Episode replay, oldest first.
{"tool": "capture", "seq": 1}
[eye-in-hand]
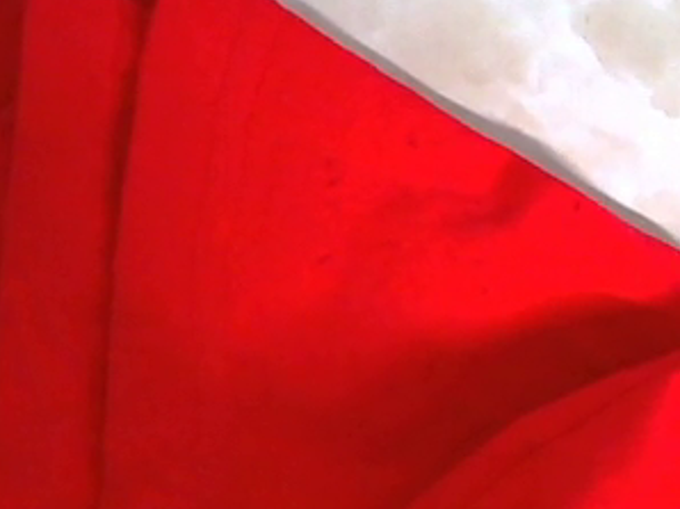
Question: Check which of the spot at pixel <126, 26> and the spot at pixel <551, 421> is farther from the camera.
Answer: spot at pixel <551, 421>

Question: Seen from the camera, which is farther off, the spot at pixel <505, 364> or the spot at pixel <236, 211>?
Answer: spot at pixel <505, 364>

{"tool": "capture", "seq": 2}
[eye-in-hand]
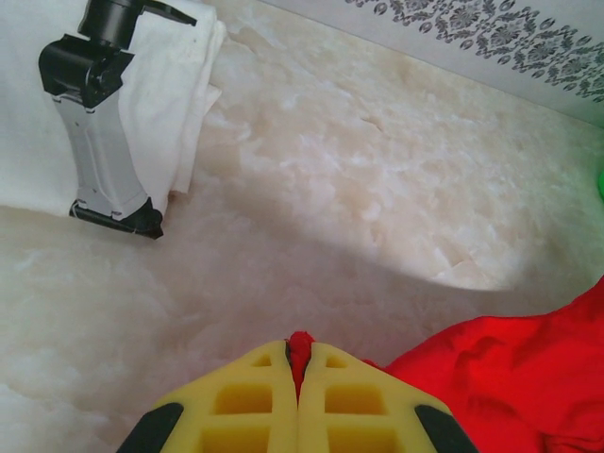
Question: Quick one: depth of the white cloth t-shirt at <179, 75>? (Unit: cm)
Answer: 29.7

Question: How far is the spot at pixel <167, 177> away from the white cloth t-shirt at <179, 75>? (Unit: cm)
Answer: 8.6

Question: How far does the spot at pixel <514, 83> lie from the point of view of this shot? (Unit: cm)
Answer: 49.3

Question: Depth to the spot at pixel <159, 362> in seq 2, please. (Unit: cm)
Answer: 26.5

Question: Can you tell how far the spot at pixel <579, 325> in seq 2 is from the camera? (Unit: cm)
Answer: 38.0

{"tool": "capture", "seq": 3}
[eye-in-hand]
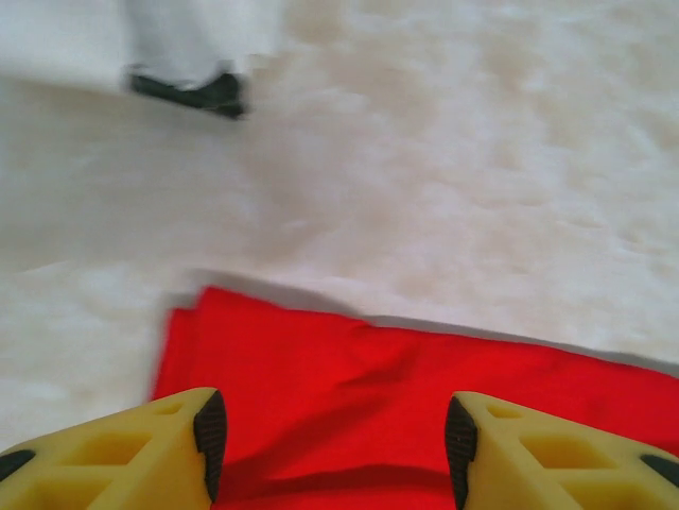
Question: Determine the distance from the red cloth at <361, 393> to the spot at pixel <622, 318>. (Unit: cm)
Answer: 17.5

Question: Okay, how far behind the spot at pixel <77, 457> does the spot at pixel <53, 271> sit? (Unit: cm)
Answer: 14.4

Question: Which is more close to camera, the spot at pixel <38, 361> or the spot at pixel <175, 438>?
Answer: spot at pixel <175, 438>

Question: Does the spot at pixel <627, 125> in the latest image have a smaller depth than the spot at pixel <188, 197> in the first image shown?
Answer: No

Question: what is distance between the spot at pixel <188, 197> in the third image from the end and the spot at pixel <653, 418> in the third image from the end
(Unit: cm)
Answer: 11.0

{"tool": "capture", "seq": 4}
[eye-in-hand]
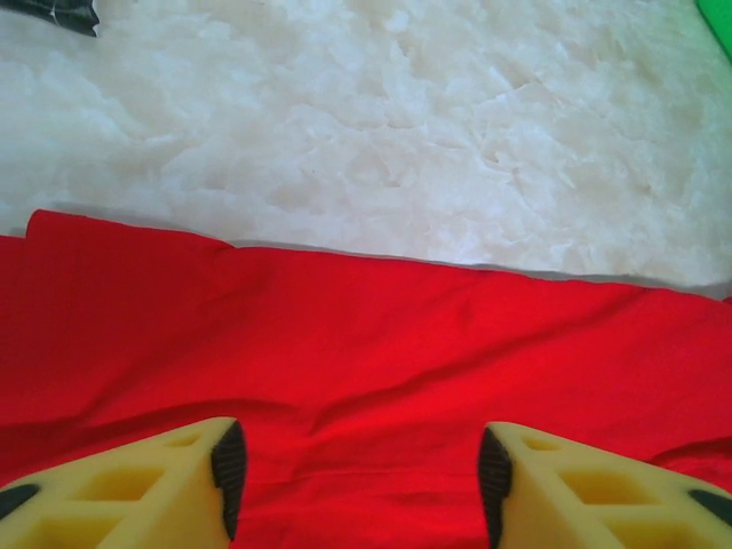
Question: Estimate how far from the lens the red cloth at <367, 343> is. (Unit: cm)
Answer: 24.6

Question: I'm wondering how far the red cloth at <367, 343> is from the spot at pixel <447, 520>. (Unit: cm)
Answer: 10.1

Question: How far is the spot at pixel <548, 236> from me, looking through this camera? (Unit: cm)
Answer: 32.2

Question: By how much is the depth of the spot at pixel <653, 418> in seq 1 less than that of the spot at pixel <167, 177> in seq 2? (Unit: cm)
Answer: 8.7

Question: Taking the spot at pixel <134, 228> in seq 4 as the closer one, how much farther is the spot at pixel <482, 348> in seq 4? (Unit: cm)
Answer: 4.9

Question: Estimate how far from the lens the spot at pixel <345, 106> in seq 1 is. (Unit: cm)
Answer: 16.7

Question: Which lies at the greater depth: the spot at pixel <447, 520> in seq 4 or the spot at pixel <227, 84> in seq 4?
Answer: spot at pixel <227, 84> in seq 4

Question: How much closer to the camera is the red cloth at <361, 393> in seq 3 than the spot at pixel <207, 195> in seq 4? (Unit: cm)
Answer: 3.2

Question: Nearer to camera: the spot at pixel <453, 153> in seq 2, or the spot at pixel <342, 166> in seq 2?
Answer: spot at pixel <342, 166> in seq 2

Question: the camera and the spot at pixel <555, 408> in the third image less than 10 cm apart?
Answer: No

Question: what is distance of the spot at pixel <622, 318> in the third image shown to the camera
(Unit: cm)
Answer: 25.8

